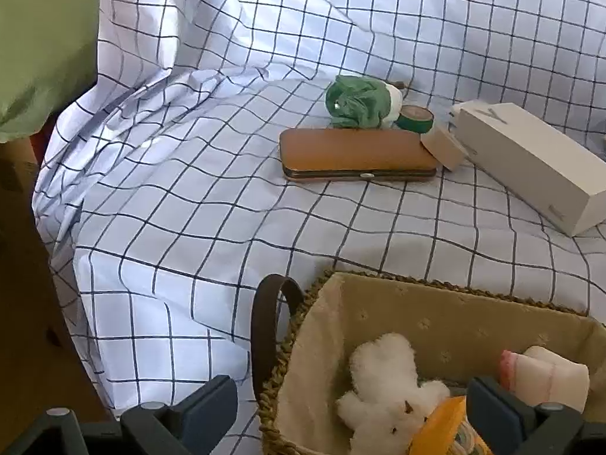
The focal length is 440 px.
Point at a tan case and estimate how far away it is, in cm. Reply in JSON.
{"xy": [357, 163], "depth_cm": 39.0}
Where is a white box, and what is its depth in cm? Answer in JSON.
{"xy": [538, 166], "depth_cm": 37.8}
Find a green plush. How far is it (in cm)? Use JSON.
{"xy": [357, 102], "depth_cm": 42.9}
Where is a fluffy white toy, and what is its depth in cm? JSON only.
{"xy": [389, 403], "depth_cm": 25.4}
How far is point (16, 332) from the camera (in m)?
0.868
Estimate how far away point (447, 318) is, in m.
0.308
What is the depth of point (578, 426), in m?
0.082
